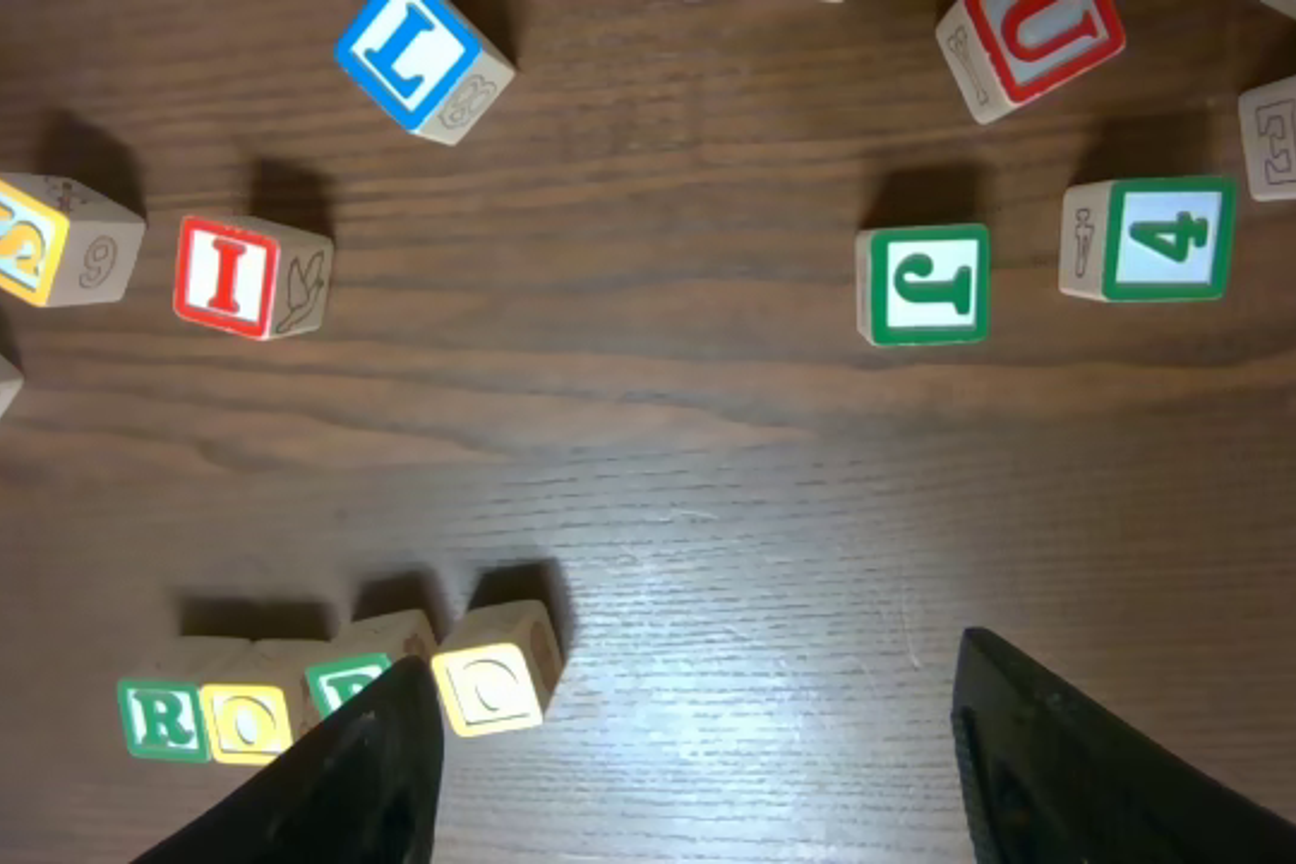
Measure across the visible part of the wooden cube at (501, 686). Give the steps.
Physical size: about 4.0 cm
Edge pixels: (487, 607), (510, 730)
Size in pixels = sqrt((510 - 487)^2 + (730 - 607)^2) = 125 px
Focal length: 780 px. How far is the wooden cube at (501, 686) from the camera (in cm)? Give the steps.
Distance from the camera = focal length * physical size / size in pixels = 780 * 4.0 / 125 = 25.0 cm
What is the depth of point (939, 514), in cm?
24.6
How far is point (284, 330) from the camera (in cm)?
23.1
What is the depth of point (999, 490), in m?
0.243
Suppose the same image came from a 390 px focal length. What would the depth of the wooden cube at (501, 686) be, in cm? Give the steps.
Distance from the camera = focal length * physical size / size in pixels = 390 * 4.0 / 125 = 12.5 cm
